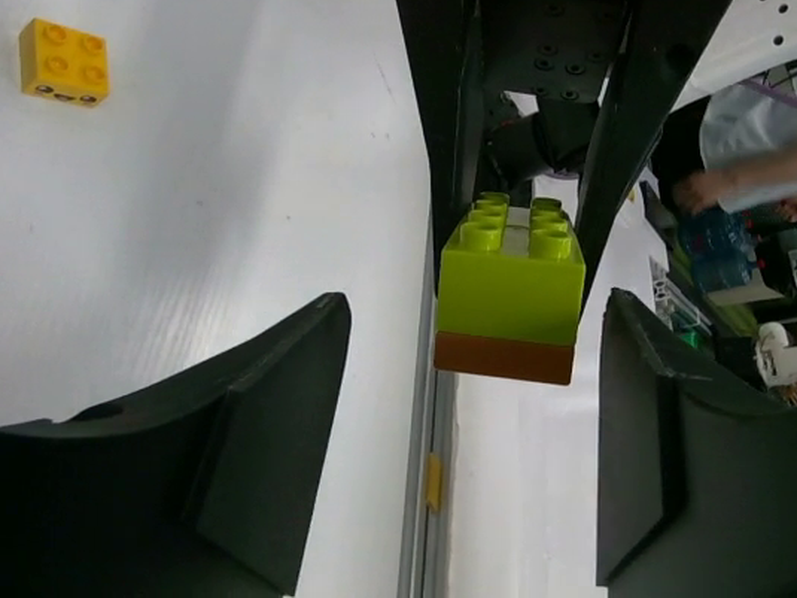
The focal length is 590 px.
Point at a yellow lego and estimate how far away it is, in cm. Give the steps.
Pixel: (61, 60)
Opposite edges: (56, 99), (71, 29)
Size in pixels = sqrt((71 - 56)**2 + (99 - 29)**2) = 72 px
True size ~ 3.5 cm
Distance = focal length * true size / size in pixels = 590 * 3.5 / 72 = 28.7 cm
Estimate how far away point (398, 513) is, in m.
0.398
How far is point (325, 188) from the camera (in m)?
0.424
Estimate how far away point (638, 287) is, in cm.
91.1
